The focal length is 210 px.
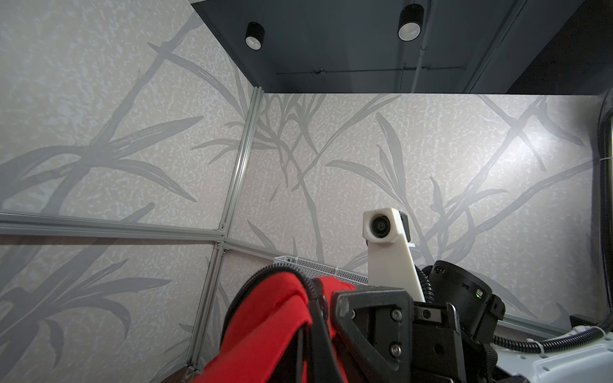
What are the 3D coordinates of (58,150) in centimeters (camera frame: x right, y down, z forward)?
(-43.6, -6.7, 38.0)

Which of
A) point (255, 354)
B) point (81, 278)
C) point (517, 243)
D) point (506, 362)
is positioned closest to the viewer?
point (255, 354)

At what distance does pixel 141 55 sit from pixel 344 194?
24.37 inches

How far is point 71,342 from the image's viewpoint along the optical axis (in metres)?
0.433

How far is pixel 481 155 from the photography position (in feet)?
2.017

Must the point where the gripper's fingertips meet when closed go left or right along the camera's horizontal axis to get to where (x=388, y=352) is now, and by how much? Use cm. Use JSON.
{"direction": "right", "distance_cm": 5.9}

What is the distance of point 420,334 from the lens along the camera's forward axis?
0.161 metres

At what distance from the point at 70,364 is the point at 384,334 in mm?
645

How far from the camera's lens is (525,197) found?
56.7 centimetres

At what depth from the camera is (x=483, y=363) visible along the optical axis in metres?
0.214

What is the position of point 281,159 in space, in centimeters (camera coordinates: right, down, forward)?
(-9.2, -10.8, 80.3)

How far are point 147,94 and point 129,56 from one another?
0.237 ft

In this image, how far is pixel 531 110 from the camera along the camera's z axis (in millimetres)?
601

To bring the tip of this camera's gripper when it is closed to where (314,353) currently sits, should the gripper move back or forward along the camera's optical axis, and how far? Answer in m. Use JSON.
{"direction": "back", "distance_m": 0.029}

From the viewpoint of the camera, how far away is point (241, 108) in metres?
0.812

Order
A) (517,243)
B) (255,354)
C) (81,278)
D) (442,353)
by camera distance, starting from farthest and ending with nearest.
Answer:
(517,243), (81,278), (442,353), (255,354)

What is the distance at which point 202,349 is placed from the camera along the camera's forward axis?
2.418 feet

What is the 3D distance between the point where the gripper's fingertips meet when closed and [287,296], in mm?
10

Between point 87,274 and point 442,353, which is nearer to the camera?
point 442,353

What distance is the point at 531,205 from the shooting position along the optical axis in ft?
1.839

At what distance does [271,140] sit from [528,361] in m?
0.789

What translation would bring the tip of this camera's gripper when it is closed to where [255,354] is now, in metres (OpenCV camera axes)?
(-0.015, -0.003, -0.027)

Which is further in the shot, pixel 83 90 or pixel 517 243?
pixel 517 243

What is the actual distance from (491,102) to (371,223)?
2.269 feet

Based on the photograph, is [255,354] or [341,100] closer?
[255,354]

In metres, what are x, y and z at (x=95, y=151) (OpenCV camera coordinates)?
(-0.420, -0.073, 0.429)

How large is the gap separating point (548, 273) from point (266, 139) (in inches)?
35.13
